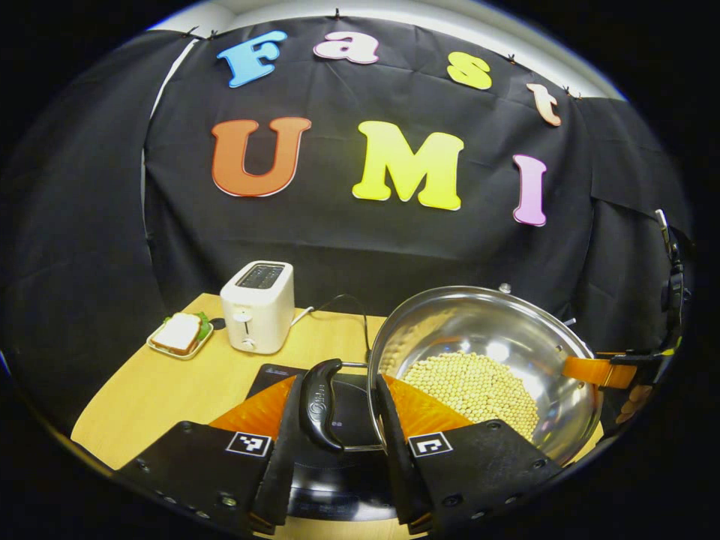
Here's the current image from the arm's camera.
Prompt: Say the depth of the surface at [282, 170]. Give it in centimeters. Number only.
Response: 61.7

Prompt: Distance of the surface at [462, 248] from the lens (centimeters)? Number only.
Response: 73.3

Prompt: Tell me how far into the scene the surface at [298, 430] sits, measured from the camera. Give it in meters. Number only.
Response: 0.078

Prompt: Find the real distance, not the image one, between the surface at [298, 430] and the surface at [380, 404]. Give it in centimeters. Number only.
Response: 4.6

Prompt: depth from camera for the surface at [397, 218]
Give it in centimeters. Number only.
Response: 69.3

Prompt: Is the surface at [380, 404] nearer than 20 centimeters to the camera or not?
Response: yep

